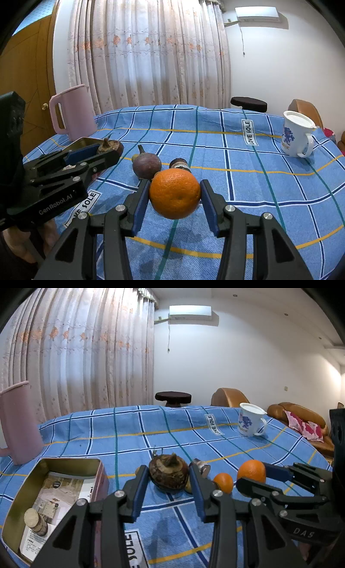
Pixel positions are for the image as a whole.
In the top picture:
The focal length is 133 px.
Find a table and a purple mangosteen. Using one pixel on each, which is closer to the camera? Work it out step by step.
Table: at (270, 194), depth ≈ 16.4 cm
Purple mangosteen: at (147, 165), depth ≈ 21.2 cm
Compare the depths: 16.4 < 21.2
Closer to the camera: table
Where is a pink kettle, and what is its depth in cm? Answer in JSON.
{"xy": [72, 114], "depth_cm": 38.6}
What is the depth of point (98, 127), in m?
0.519
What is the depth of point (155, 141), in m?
0.357
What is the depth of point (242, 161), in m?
0.248
